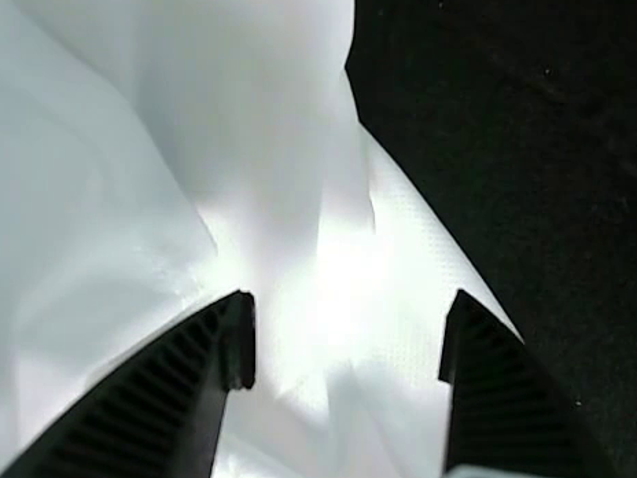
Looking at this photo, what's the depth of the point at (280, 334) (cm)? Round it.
about 15cm
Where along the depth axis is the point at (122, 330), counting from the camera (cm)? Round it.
about 15cm
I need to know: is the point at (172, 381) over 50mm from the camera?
yes
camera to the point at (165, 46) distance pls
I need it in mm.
about 161mm
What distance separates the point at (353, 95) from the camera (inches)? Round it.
about 7in
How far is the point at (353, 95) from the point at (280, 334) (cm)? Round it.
about 7cm
